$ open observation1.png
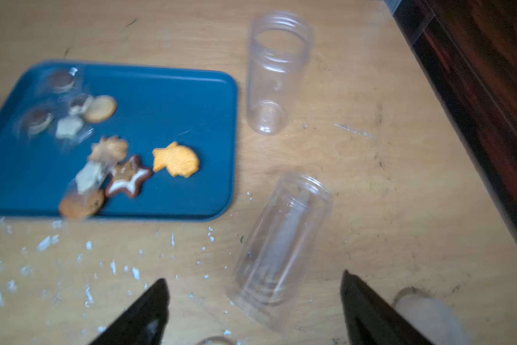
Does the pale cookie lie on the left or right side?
left

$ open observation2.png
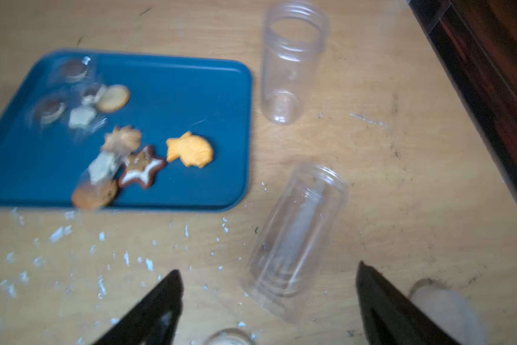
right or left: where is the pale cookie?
left

